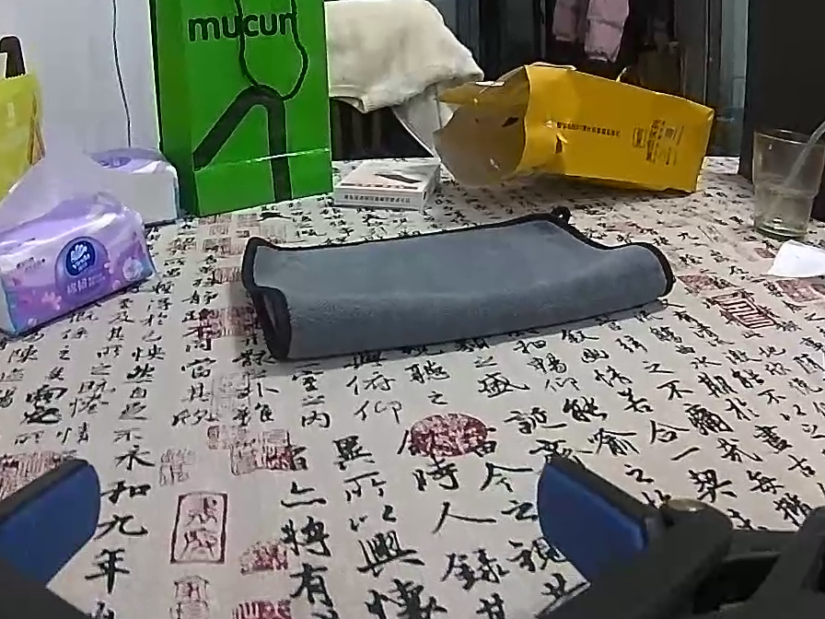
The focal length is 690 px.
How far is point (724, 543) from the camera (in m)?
0.079
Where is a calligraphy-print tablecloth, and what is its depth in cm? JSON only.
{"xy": [324, 473], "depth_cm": 31.9}
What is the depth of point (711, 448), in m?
0.309
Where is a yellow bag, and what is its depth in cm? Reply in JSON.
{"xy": [583, 130], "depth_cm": 67.3}
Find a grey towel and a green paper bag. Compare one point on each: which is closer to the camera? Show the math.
Grey towel: at (453, 286), depth ≈ 47.4 cm
Green paper bag: at (244, 82), depth ≈ 71.2 cm
Depths: 47.4 < 71.2
Closer to the camera: grey towel
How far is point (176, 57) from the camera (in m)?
0.687
